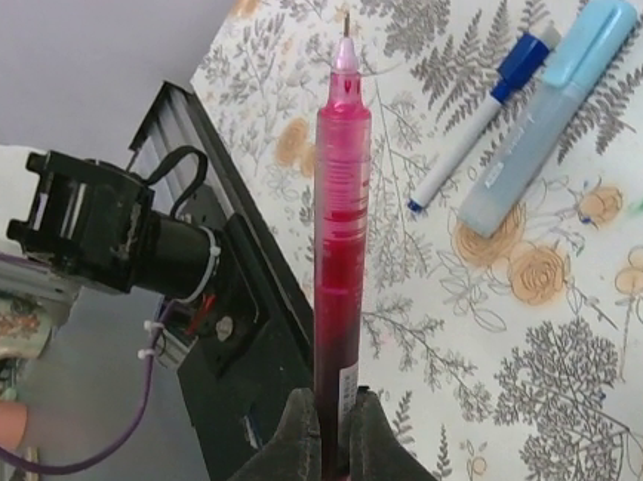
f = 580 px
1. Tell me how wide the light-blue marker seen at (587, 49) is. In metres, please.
~0.020 meters
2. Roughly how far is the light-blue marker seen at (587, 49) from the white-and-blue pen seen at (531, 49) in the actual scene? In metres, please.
~0.035 meters
